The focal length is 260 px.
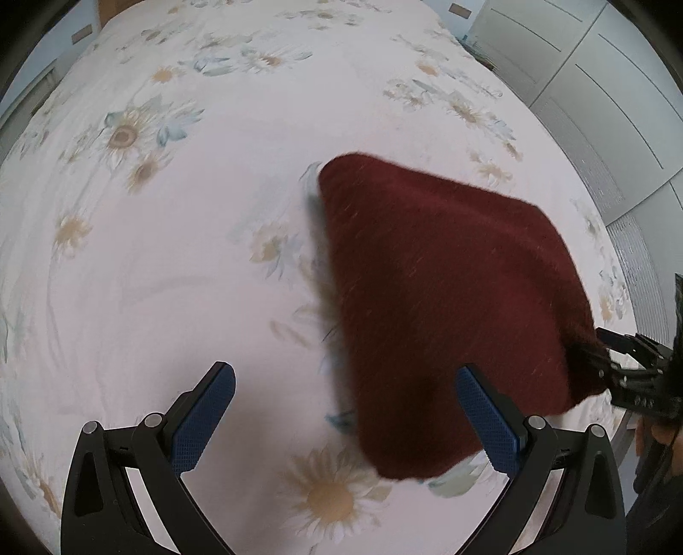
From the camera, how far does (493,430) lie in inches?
2.77

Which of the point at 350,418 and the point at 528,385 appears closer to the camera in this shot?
the point at 528,385

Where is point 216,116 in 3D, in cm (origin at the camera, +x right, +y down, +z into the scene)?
(-15.8, -21.4, 25.1)

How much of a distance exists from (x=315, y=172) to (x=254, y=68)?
0.929ft

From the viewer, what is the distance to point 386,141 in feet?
0.937

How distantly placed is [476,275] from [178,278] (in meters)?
0.224

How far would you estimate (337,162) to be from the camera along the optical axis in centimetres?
18.8

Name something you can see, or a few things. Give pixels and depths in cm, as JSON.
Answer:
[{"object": "flowered bed sheet", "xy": [179, 265], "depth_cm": 18.9}, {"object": "folded dark red knitted garment", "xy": [444, 299], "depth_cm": 15.0}]

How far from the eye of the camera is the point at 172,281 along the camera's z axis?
18.4 cm

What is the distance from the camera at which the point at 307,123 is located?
0.270 m

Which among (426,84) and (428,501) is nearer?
(428,501)

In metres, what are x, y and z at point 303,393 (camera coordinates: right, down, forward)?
(-0.029, 0.077, 0.181)

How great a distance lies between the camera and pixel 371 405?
14.4 centimetres

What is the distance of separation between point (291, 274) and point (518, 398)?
190 millimetres

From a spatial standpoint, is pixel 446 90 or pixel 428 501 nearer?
pixel 428 501

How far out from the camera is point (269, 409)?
0.562ft

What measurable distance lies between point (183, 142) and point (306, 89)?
0.622 ft

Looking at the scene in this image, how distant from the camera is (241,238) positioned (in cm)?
20.7
